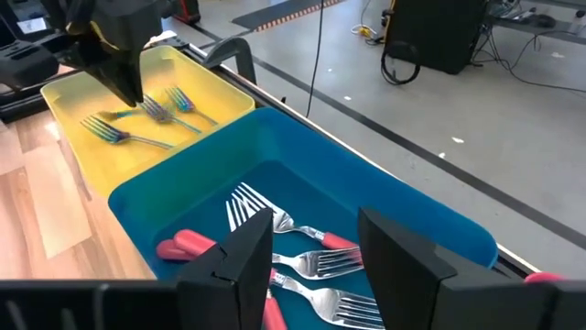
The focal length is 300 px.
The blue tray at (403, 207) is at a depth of 10 in.
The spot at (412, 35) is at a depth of 81 in.
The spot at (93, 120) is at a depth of 16 in.
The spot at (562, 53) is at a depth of 86 in.
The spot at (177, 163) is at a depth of 11 in.
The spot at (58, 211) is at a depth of 13 in.
